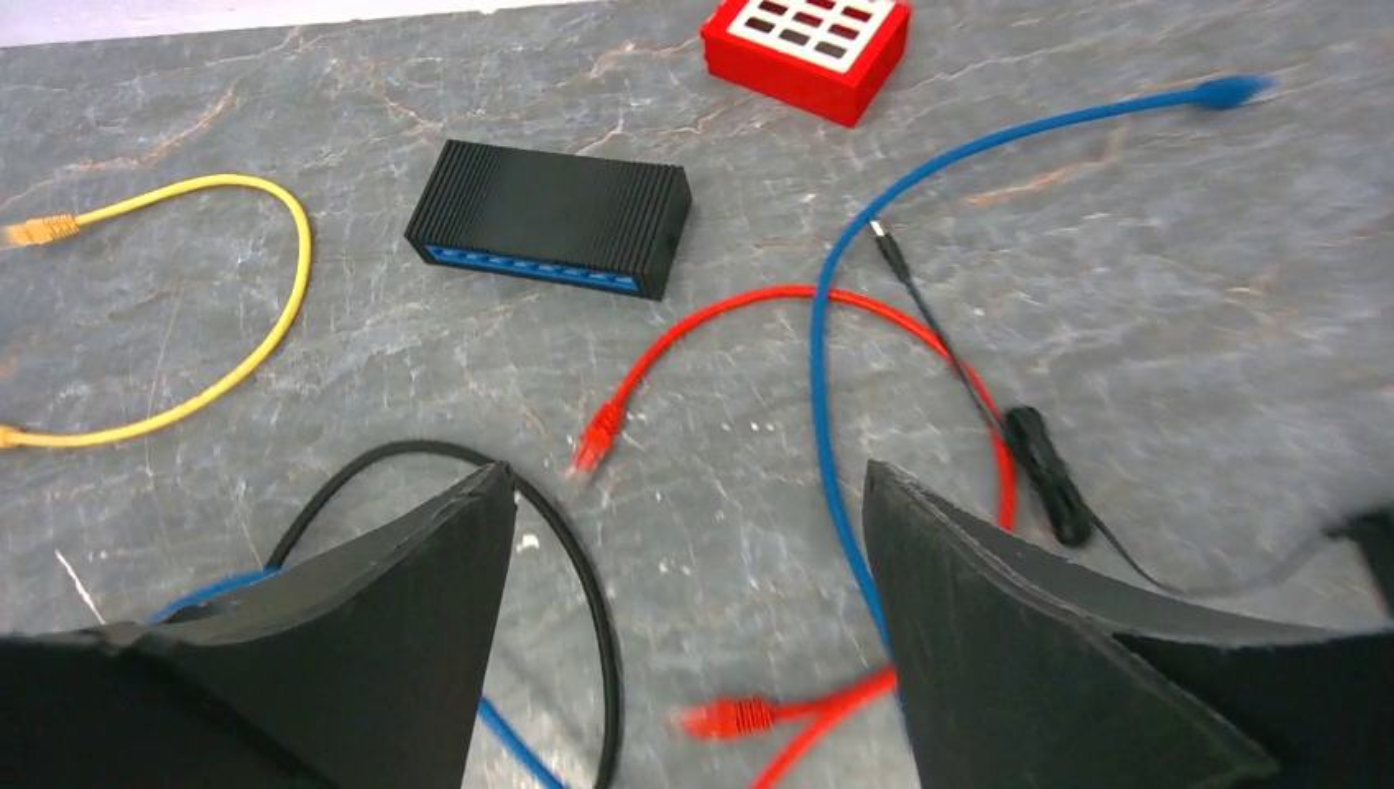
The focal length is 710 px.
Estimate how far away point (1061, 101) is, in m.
0.38
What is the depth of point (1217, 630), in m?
0.06
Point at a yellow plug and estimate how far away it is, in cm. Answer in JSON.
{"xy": [50, 229], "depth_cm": 42.7}
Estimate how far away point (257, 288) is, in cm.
41.1
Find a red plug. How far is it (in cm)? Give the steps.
Location: (602, 428)
Edges: (580, 472), (615, 403)
Apparent size = sqrt((615 - 580)**2 + (472 - 403)**2) = 77 px
True size ~ 3.7 cm
Depth = focal length * true size / apparent size = 710 * 3.7 / 77 = 34.1 cm
